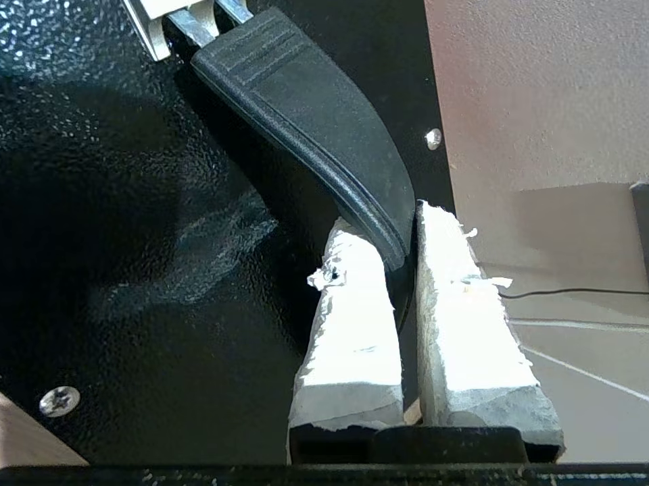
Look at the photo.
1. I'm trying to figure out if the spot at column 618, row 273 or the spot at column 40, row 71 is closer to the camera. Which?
Weighing the spot at column 618, row 273 against the spot at column 40, row 71 for camera distance, the nearer is the spot at column 40, row 71.
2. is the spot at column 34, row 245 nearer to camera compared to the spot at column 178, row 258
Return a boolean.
True
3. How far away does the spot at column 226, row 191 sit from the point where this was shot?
By my estimate, the spot at column 226, row 191 is 13.6 centimeters from the camera.
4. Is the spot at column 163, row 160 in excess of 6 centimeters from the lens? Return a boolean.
True
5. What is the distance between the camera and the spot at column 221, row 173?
The range from the camera to the spot at column 221, row 173 is 13.3 centimeters.
